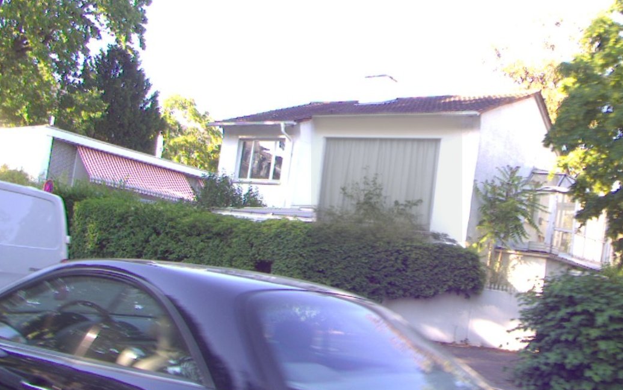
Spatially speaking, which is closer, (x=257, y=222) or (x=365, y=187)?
(x=257, y=222)

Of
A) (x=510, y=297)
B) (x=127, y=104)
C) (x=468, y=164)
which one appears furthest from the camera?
(x=127, y=104)

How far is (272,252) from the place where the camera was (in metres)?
13.9

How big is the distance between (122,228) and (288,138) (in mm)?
5913

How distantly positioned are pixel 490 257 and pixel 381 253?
5.60 meters

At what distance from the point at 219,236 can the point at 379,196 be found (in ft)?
19.1

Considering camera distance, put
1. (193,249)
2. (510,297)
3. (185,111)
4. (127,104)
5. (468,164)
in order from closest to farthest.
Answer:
(510,297)
(193,249)
(468,164)
(127,104)
(185,111)

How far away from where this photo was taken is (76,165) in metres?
34.6

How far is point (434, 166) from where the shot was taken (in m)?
18.5

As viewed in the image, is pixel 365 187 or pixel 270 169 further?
pixel 270 169

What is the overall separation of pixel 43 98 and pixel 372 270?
34910 millimetres

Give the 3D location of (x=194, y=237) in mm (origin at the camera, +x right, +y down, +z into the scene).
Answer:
(-2966, 1103, 16237)

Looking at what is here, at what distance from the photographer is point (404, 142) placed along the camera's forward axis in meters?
18.9

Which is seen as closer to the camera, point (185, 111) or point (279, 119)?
point (279, 119)

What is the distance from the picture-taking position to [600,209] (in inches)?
384

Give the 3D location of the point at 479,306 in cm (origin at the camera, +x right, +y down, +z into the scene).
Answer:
(434, 275, 1479)

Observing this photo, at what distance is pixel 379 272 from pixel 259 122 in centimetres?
908

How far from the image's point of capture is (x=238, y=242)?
14687 millimetres

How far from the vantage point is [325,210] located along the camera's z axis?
19117 mm

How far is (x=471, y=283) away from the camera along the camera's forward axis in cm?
1434

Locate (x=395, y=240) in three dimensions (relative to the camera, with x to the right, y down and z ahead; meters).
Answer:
(1.96, 1.00, 13.89)

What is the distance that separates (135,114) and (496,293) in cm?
3855

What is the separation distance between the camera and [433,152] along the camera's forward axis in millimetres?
18730
